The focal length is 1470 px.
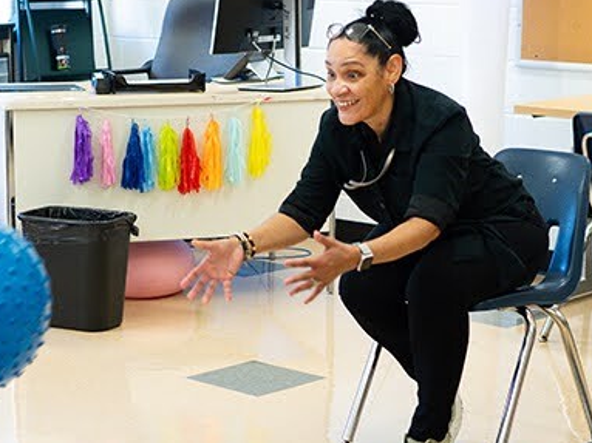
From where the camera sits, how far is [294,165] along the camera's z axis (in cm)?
551

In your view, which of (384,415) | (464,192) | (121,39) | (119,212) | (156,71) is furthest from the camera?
(121,39)

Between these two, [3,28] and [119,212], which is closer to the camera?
[119,212]

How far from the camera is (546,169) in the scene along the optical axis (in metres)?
3.73

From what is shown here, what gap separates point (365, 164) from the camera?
136 inches

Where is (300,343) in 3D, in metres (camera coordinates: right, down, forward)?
(0.02, 0.40, 4.79)

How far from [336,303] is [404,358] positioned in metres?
1.79

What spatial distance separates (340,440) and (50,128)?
1.82 meters

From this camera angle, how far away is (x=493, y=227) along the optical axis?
344cm

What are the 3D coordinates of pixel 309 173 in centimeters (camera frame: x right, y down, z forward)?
(3, -11, 348)

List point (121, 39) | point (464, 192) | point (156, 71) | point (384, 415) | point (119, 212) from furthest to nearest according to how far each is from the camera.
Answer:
point (121, 39) > point (156, 71) > point (119, 212) > point (384, 415) > point (464, 192)

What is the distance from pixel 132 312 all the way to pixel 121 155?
1.83ft

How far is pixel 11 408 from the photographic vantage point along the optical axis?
405 centimetres

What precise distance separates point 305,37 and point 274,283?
0.96 metres

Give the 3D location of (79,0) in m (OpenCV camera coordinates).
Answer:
(-1.04, -1.06, 7.04)

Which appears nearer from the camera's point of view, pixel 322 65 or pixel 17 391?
pixel 17 391

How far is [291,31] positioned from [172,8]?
751 mm

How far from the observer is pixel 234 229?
5.44m

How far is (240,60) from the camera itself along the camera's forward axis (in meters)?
5.54

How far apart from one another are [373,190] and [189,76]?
2.34 m

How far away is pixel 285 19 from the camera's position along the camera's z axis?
5413 mm

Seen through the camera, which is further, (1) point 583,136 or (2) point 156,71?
(2) point 156,71

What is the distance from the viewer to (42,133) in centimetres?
503
